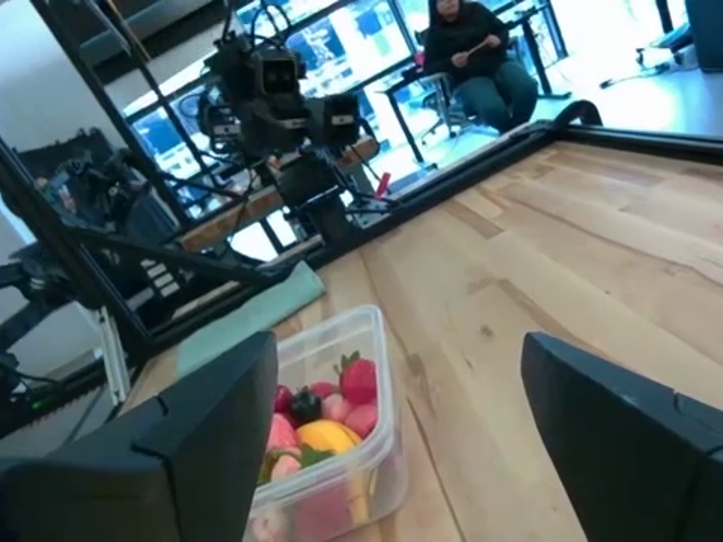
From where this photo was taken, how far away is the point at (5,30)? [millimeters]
3526mm.
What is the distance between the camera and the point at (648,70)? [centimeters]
381.8cm.
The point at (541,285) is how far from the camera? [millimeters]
432mm.
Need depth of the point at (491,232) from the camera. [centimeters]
57.9cm.
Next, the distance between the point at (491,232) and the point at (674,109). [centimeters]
310.5cm.
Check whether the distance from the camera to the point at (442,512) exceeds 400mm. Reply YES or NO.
NO.
